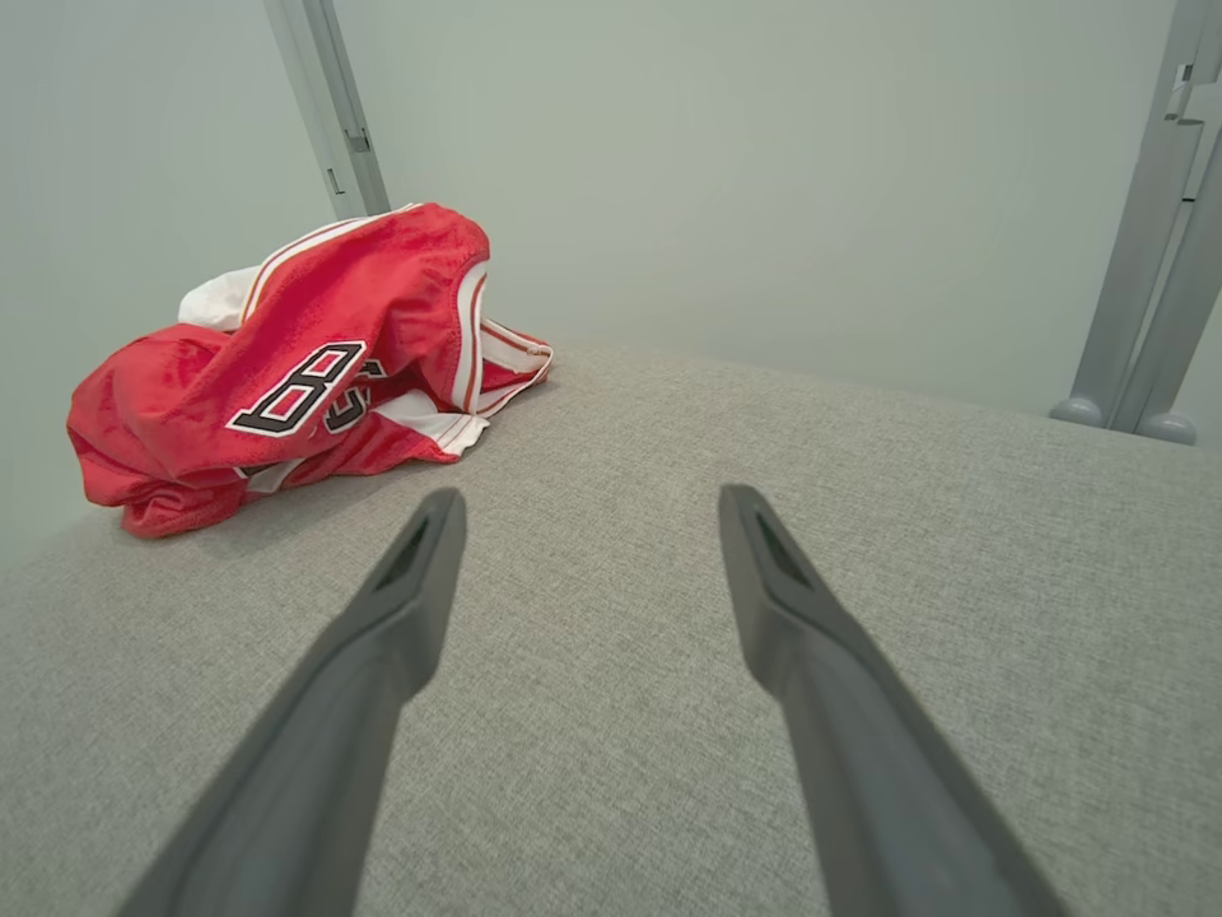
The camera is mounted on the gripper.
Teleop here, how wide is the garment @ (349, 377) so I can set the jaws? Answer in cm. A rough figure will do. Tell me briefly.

Probably around 12 centimetres.

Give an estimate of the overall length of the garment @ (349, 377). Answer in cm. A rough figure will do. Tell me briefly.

That's around 24 centimetres.

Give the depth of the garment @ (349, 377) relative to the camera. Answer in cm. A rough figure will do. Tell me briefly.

Roughly 32 centimetres.

